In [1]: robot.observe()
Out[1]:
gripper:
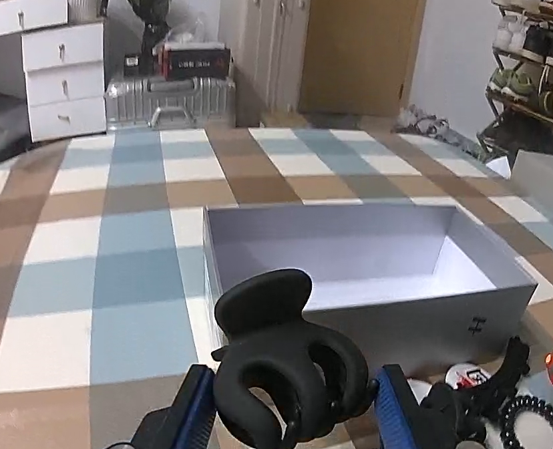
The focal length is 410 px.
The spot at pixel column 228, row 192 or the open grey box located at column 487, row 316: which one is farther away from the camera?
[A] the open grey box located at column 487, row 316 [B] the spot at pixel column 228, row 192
B
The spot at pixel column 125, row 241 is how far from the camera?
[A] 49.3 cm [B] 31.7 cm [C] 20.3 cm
B
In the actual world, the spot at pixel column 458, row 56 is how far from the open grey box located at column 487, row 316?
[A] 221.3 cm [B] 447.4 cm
A
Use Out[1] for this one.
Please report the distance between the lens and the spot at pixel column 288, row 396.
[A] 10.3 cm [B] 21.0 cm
A
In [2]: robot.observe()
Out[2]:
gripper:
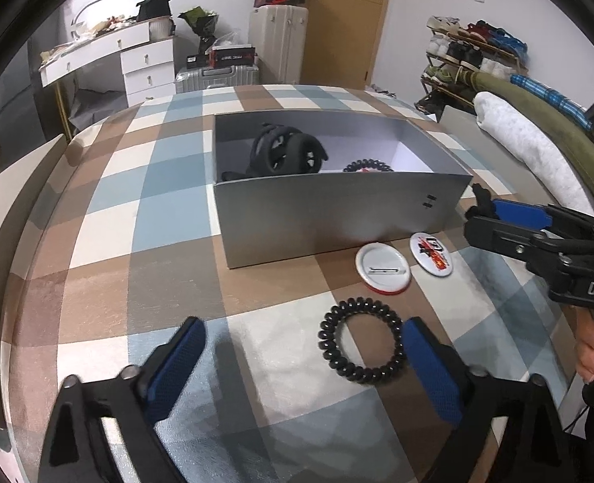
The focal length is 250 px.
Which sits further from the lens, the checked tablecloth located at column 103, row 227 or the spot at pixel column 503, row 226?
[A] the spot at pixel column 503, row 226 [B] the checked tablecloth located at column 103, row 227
B
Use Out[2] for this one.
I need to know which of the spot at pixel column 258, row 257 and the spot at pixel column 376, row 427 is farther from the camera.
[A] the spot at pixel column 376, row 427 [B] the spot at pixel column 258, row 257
B
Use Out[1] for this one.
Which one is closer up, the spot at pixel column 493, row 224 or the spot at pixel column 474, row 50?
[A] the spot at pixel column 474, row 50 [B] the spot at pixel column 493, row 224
B
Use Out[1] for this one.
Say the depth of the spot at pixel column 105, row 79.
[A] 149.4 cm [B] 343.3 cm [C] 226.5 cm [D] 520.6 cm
A
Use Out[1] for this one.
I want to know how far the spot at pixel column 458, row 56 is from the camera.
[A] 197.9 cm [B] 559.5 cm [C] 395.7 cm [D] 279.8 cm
A
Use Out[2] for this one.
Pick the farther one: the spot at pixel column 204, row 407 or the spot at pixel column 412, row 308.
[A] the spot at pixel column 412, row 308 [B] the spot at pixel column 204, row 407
A
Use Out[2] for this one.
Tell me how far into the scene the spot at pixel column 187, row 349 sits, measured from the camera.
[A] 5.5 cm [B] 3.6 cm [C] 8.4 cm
C
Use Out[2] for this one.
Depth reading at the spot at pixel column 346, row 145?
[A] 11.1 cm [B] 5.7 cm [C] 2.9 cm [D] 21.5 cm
D
